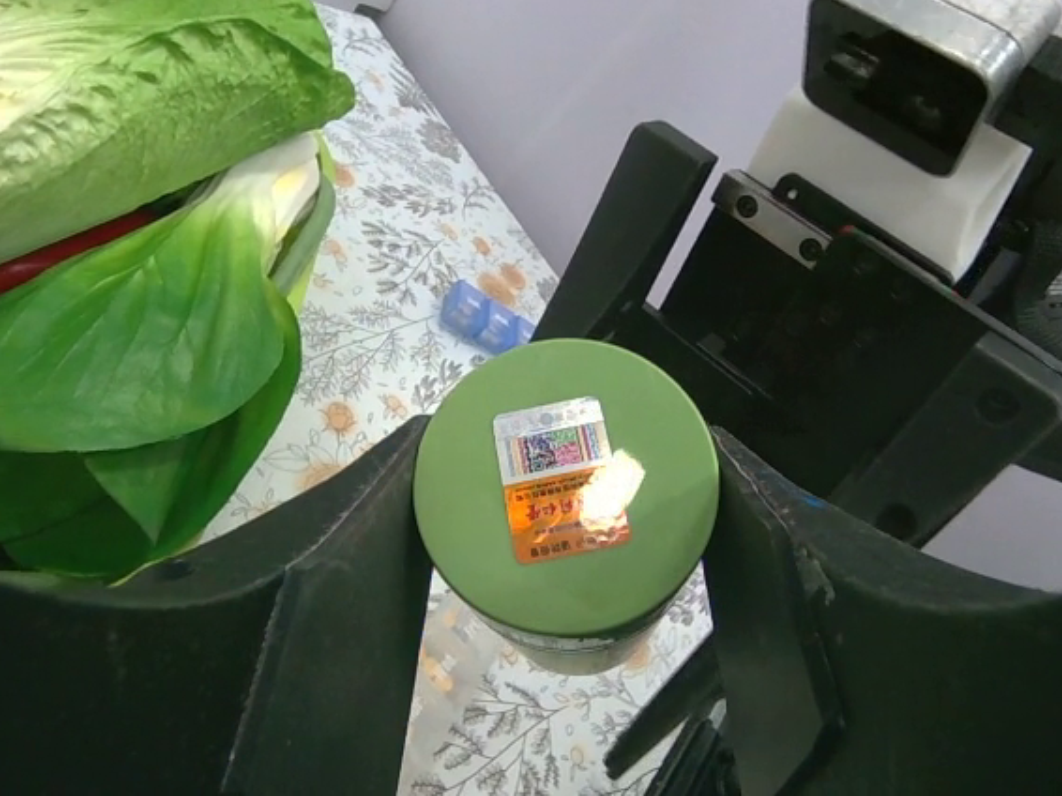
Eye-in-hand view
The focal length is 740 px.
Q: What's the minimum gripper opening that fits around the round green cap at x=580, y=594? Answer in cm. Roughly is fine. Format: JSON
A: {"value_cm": 5}
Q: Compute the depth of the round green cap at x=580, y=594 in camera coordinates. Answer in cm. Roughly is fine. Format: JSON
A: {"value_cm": 11}
